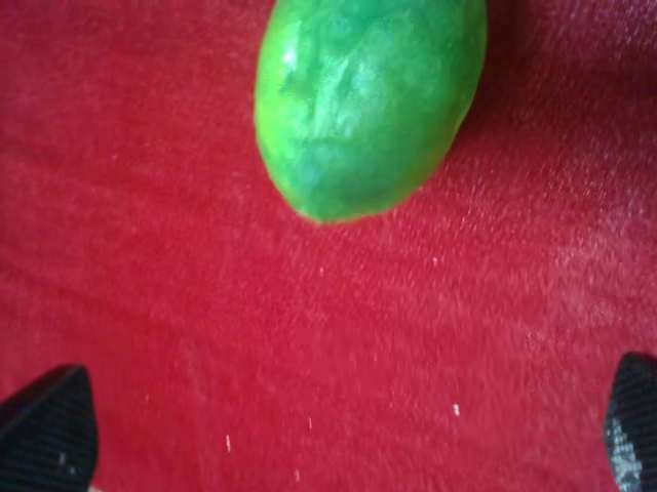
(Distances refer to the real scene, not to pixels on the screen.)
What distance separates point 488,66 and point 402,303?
87mm

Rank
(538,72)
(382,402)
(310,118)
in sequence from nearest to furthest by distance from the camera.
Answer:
(310,118), (538,72), (382,402)

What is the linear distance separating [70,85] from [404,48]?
0.182 meters

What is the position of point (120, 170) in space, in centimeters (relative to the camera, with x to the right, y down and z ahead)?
(-8.9, -3.1, 27.0)

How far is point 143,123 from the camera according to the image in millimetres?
258

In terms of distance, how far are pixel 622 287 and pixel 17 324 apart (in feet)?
0.933

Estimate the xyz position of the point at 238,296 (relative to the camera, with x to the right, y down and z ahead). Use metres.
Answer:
(-0.037, 0.023, 0.260)

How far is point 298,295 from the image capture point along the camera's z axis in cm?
24.7

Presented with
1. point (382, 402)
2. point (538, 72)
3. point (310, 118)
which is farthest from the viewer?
point (382, 402)

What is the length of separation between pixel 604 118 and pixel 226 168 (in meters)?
0.136

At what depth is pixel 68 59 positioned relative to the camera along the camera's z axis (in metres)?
0.267

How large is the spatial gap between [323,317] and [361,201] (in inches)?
3.58

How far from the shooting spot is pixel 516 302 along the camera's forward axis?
0.210 m

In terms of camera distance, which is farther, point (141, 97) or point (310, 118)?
point (141, 97)

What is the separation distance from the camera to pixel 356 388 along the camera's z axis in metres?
0.247

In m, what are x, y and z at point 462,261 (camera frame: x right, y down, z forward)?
(0.046, 0.007, 0.215)

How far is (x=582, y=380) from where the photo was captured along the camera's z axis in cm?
20.8

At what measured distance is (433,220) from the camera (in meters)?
0.215

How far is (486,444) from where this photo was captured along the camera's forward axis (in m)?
0.229

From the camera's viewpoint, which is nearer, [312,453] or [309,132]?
[309,132]

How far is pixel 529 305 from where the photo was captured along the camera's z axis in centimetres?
20.9

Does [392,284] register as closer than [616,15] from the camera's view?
No

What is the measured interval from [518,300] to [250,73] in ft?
0.410
